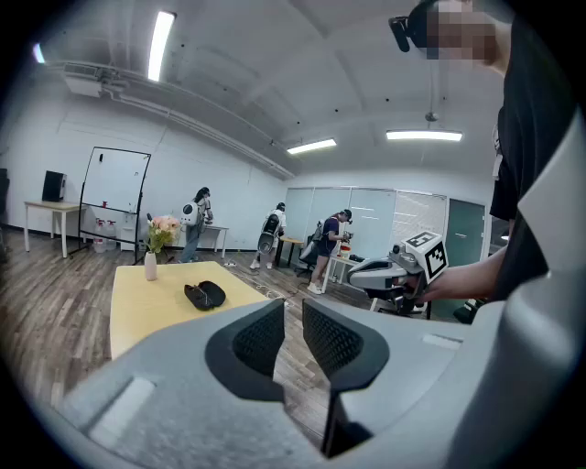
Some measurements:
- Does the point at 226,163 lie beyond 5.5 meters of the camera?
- No.
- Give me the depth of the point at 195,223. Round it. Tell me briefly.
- 2.2 meters, roughly.
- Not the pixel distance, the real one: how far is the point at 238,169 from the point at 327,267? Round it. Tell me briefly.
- roughly 3.4 meters
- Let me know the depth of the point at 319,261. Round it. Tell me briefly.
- 2.6 meters, roughly.
